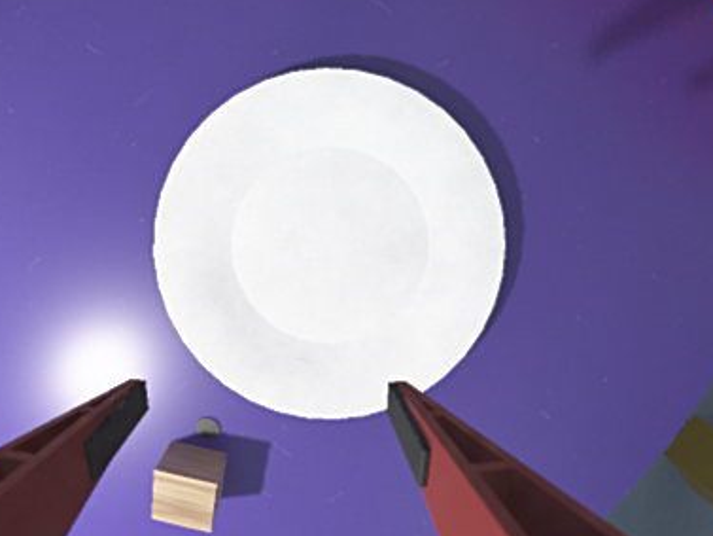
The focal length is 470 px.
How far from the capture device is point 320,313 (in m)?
0.359

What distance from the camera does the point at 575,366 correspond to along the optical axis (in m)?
0.392

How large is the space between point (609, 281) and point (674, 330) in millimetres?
107

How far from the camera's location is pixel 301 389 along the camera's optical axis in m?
0.351

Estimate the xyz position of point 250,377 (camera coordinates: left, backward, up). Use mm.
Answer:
(80, -344, -84)

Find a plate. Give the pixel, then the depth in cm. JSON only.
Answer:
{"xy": [328, 243], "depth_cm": 35.3}

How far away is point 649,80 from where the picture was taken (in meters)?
0.368

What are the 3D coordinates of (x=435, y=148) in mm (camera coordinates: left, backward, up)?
(-60, -341, 89)

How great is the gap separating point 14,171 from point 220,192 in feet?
0.637

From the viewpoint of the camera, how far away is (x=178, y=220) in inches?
12.80

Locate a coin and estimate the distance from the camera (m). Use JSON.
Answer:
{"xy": [207, 428], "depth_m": 0.363}

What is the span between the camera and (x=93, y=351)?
1.140 ft

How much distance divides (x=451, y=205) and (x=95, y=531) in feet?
1.500

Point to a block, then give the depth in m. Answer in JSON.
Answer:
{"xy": [188, 485], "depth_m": 0.317}

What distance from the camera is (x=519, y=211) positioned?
369 mm

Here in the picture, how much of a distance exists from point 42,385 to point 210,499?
0.620 ft

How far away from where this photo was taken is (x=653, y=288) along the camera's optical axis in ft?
1.286
